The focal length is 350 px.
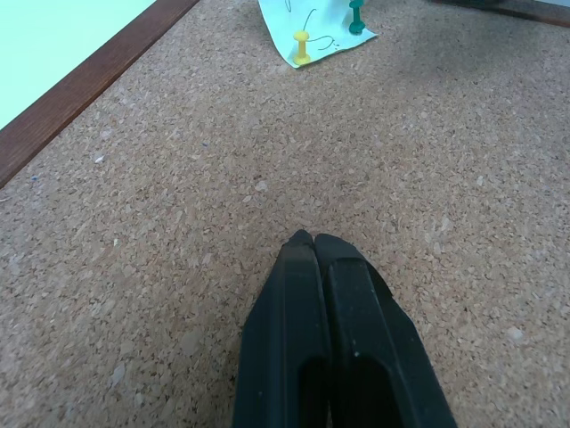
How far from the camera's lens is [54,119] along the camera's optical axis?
0.130 metres

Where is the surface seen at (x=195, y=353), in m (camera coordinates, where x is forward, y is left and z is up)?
(0.089, 0.023, -0.034)

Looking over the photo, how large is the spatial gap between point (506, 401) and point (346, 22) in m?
0.168

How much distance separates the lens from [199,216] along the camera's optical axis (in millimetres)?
110

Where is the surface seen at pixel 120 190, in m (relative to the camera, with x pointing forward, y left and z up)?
(0.115, 0.054, 0.009)

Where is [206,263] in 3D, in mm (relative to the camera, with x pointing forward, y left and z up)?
(102, 23, -13)

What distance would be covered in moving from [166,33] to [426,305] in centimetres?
16.1

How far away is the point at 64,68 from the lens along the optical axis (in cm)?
15.2

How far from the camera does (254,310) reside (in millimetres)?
76

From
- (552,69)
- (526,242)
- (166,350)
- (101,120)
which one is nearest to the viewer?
(166,350)

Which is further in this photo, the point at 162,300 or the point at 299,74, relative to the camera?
the point at 299,74

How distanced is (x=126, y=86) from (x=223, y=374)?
120 millimetres

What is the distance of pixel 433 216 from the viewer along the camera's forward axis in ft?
0.371

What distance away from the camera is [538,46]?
0.559 ft

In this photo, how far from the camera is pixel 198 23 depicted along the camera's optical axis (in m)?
0.170

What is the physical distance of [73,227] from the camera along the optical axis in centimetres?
10.7

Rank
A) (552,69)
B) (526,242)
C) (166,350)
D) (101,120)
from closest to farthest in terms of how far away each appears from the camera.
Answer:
(166,350) → (526,242) → (101,120) → (552,69)

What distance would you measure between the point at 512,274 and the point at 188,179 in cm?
10.5

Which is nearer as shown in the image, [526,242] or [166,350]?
[166,350]

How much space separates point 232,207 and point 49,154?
7.0 cm

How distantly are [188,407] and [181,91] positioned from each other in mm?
115

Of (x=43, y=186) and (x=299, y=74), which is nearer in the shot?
(x=43, y=186)

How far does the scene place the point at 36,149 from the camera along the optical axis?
12.2 cm
